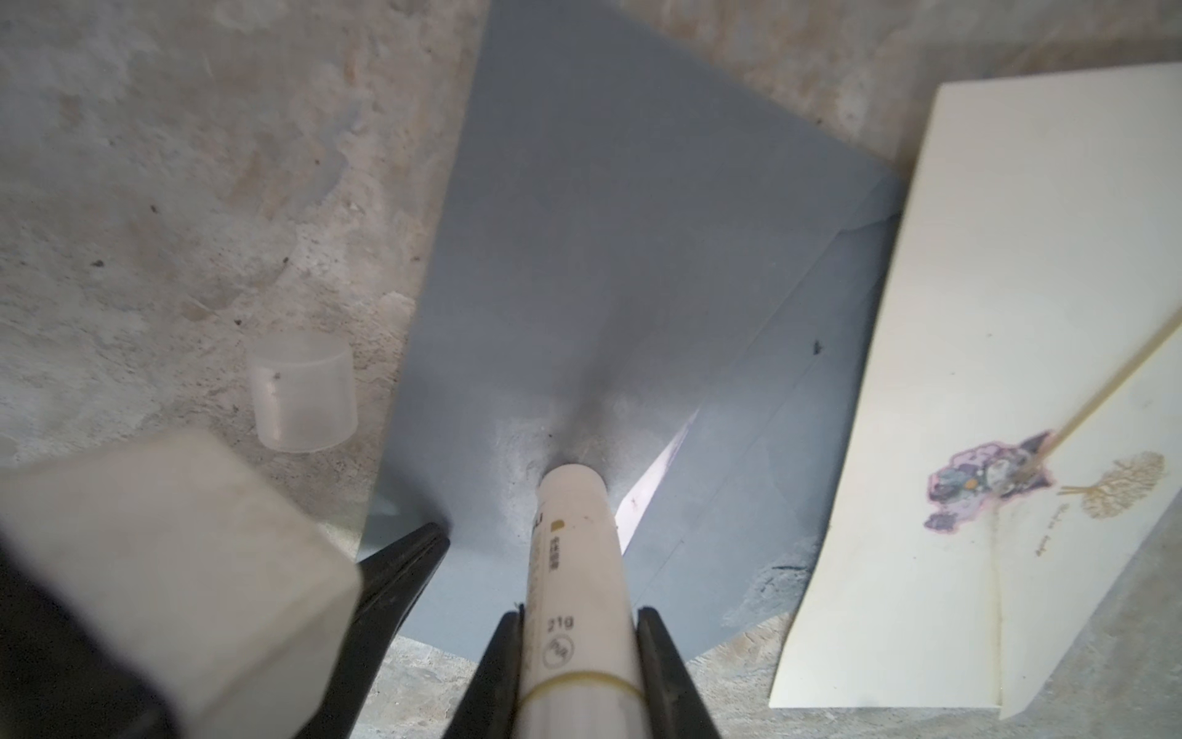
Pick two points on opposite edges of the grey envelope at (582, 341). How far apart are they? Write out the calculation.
Real span ~ 13.3 cm
Edge pixels: (419, 302), (854, 407)
Span in the image = sqrt((854 - 419)**2 + (407 - 302)**2) = 447 px
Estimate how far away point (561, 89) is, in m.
0.10
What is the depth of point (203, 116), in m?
0.10
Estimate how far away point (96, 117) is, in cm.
10.4
